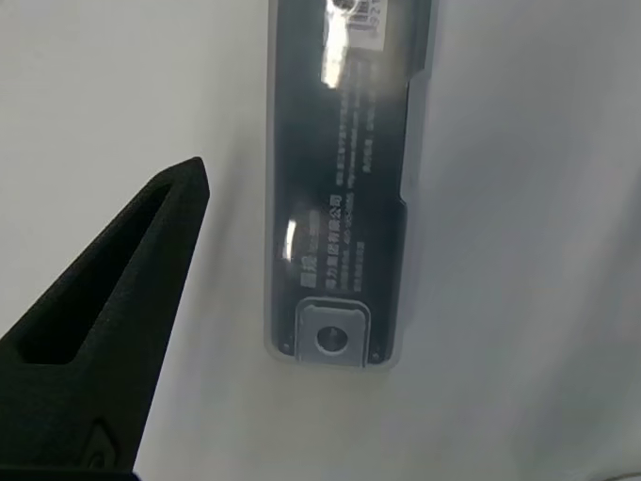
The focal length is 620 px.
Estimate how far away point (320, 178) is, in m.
0.144
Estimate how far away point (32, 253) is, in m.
0.180
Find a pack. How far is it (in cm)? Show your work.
Location: (338, 149)
Endpoints: (267, 115), (421, 117)
Size in the image = √((421 - 267)² + (117 - 115)²) = 154 px
Physical size ≈ 3.5 cm
Distance from the camera = focal length · physical size / size in the image = 620 · 3.5 / 154 = 14.1 cm
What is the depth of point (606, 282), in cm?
16.4
